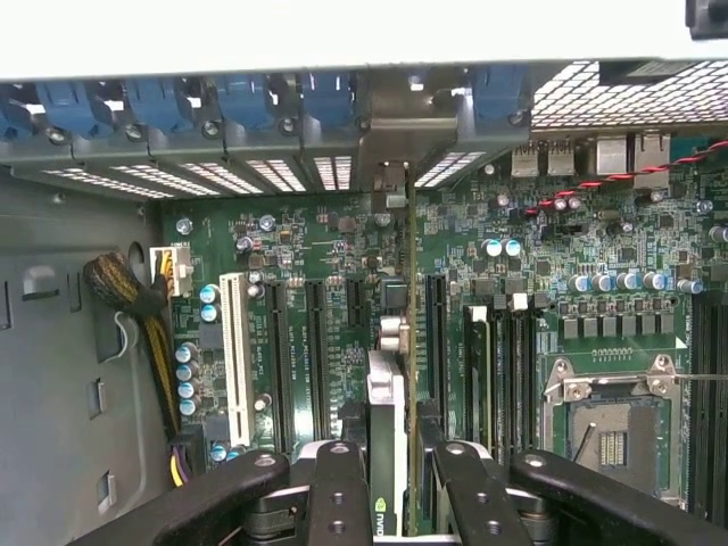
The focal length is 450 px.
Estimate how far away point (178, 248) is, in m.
0.209
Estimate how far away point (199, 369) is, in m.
0.231
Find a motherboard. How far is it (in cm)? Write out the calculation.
Location: (560, 295)
Edges: (174, 332), (705, 332)
Span in pixels = 705 - 174 = 531 px
Actual span: about 28.0 cm
Distance from the camera = focal length * actual span / span in pixels = 450 * 28.0 / 531 = 23.7 cm
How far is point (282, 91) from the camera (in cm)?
11.6
